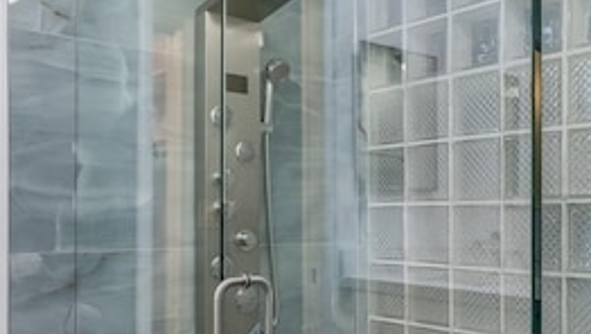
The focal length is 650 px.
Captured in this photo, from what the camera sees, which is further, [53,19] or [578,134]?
[53,19]

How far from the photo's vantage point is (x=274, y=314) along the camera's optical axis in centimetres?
174

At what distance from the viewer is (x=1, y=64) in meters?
1.86

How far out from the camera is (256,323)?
171cm

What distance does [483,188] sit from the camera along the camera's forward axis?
1.57m

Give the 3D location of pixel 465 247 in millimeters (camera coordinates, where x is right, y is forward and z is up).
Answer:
(444, 1625, -208)

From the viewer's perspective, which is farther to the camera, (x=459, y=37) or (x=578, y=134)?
(x=459, y=37)

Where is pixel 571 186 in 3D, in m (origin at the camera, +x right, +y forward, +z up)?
(0.64, 1.43, -0.04)

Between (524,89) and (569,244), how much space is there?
37cm

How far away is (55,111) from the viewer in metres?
1.91

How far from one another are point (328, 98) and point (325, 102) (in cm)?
2

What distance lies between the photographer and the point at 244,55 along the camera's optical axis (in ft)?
5.89

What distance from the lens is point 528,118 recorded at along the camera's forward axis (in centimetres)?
137

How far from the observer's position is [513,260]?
56.5 inches

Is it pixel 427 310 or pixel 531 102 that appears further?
pixel 427 310

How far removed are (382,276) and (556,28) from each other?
0.83 meters

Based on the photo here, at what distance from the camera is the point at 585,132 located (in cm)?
143

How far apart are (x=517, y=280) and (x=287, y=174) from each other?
28.0 inches

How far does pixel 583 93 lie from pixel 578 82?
29 mm

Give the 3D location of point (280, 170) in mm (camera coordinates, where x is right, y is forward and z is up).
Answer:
(-31, 1817, -15)

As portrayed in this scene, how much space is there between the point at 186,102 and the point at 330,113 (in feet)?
1.31
